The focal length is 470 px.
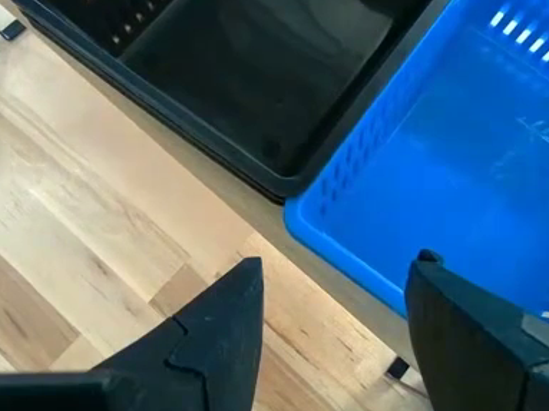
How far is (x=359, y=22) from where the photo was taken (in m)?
0.224

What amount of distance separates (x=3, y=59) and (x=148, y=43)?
21.6cm

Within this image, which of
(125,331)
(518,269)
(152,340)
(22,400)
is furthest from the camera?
(125,331)

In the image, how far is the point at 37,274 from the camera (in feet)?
1.085

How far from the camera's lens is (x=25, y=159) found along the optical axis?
348 mm

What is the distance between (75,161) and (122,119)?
0.047 m

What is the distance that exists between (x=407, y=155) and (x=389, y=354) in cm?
18.3

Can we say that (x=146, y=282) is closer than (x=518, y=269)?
No

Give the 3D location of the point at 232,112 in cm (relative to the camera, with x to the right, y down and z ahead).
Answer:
(-1.8, -4.2, 20.9)

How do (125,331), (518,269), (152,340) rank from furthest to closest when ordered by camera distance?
(125,331), (518,269), (152,340)

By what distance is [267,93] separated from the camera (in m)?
0.213

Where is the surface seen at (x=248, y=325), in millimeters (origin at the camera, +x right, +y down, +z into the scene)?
(-4, 21, 82)

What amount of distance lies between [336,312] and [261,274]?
0.252m

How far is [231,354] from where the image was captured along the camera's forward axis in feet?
0.232

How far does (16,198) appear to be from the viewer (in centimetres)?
34.2

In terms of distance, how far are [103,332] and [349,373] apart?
172 mm

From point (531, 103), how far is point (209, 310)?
19.7 centimetres

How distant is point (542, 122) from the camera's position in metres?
0.209

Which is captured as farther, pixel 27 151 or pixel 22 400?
pixel 27 151

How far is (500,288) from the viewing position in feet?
0.627

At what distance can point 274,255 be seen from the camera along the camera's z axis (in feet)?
1.124

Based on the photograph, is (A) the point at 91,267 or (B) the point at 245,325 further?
(A) the point at 91,267

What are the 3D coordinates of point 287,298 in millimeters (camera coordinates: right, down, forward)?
(10, 67, 336)
